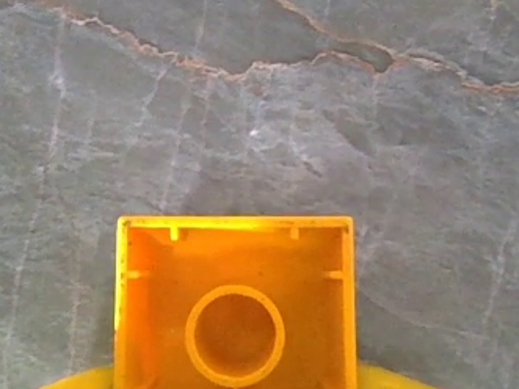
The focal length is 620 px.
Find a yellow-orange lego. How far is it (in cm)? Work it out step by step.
Pixel: (235, 314)
Opposite edges: (115, 382), (355, 382)
Span in the image = 355 - 115 = 240 px
Physical span ~ 3.2 cm
Distance = focal length * physical span / span in the image = 620 * 3.2 / 240 = 8.3 cm
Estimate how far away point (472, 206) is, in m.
0.10
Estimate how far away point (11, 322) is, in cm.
10.4
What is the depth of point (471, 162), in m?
0.11
